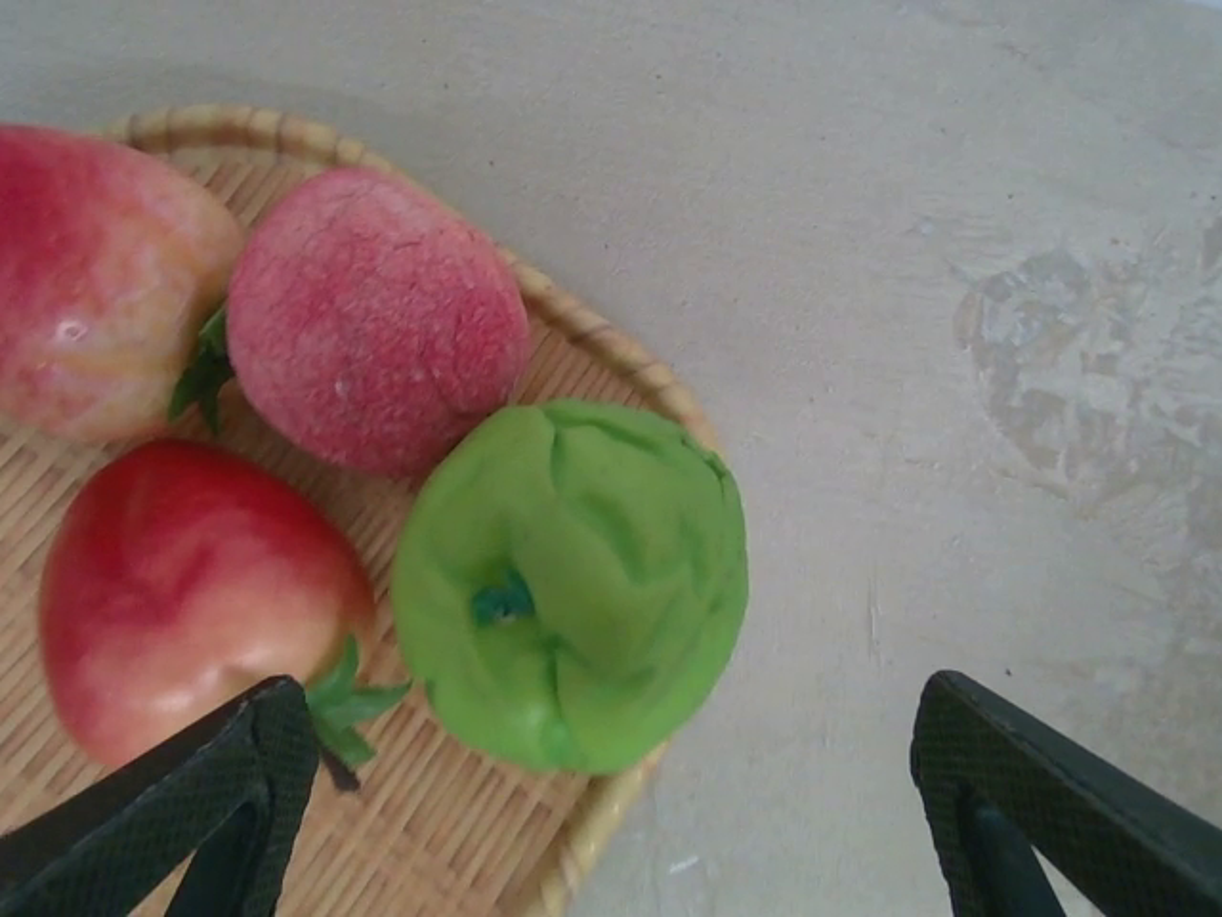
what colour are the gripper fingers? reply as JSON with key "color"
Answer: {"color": "black"}
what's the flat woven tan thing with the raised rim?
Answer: a woven basket or tray
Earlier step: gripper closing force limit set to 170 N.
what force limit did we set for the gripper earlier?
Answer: 170 N
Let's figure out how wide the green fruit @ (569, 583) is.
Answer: 65 millimetres.
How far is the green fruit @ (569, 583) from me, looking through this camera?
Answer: 121 millimetres.
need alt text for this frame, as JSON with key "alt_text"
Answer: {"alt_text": "Wrist camera view of red, pink and green fruit- or vegetable-like items on a woven tray, with two gripper fingers at the bottom edge"}
